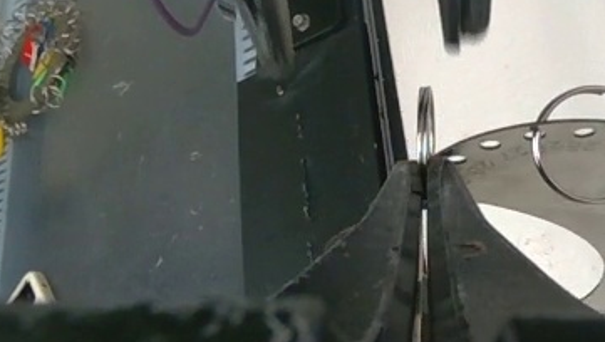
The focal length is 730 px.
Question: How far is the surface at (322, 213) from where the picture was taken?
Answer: 20.4 inches

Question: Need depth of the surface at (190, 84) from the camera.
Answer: 25.7 inches

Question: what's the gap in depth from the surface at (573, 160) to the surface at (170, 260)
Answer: 17.8 inches

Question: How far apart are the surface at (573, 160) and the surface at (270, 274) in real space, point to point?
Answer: 15.4 inches

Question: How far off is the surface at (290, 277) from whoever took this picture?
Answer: 20.7 inches

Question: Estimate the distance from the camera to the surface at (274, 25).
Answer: 5.2 inches

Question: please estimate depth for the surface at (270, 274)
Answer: 21.2 inches

